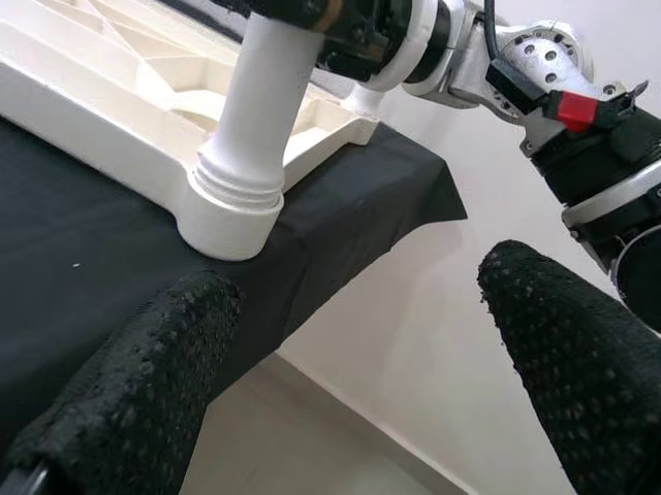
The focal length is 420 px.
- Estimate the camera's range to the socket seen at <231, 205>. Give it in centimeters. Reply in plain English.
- Its depth is about 25.1 cm.
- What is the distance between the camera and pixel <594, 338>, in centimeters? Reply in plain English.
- Roughly 6.6 cm.
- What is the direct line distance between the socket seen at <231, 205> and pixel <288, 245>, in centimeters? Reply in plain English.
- Close to 7.0 cm.
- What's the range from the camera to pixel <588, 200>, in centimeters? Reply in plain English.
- It's about 25.0 cm away.
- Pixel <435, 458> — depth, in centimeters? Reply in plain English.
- The depth is 89.9 cm.
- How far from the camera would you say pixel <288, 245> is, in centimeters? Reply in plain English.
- Somewhere near 31.0 cm.
